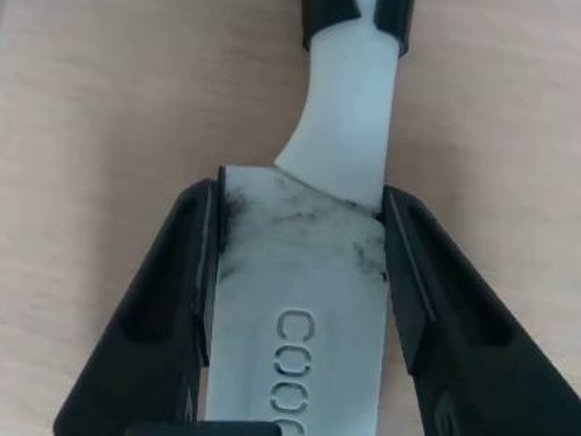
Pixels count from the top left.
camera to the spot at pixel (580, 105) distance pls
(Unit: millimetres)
roughly 175 mm
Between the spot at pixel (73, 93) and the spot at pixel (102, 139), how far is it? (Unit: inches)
roughly 0.7 in
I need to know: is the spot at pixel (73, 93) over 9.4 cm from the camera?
yes
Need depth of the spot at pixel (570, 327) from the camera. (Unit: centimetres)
roughly 16.7 cm
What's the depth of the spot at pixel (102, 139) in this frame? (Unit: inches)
roughly 6.1 in
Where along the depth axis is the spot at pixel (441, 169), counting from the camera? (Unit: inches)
roughly 6.5 in
